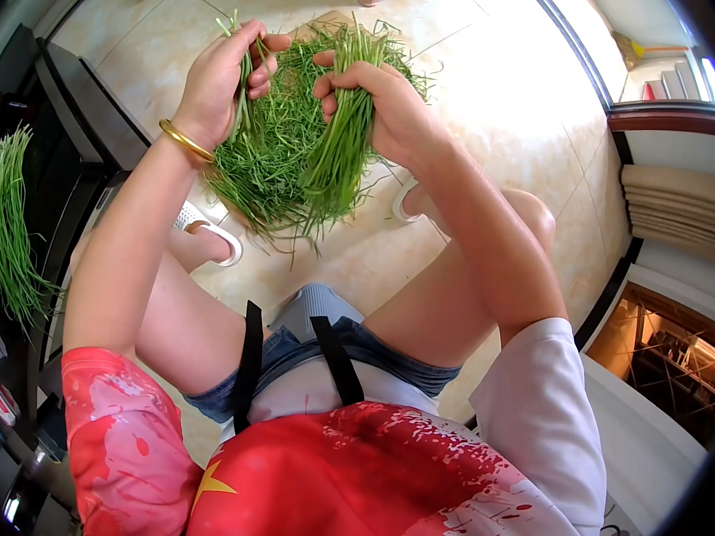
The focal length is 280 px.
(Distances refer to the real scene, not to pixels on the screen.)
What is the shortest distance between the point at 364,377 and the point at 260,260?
46.1 centimetres

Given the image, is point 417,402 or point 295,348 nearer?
point 417,402

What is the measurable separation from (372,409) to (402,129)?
0.254 m

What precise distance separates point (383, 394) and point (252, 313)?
0.786 feet

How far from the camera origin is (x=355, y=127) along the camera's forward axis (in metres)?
0.227

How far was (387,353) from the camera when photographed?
1.311 feet

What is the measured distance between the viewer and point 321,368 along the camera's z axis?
357mm

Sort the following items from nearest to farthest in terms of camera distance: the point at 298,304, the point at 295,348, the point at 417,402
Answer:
the point at 417,402 → the point at 295,348 → the point at 298,304

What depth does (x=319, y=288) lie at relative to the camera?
723mm

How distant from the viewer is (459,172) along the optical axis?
0.210 metres

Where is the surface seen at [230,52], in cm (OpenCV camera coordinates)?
(-9.4, -16.5, 14.4)

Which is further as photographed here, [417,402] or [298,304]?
[298,304]

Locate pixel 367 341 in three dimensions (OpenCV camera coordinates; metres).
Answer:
(0.017, 0.116, 0.425)

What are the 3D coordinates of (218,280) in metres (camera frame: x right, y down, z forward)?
(-0.372, 0.037, 0.671)

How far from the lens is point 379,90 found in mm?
181

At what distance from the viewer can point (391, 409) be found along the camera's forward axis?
0.803 feet

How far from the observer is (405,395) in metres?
0.359

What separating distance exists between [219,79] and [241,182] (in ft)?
1.614

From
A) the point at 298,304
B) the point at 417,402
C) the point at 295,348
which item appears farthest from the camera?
the point at 298,304

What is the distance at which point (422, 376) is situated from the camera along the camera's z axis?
1.257 ft

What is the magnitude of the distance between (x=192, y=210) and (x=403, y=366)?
1.915ft

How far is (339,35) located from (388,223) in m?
0.563
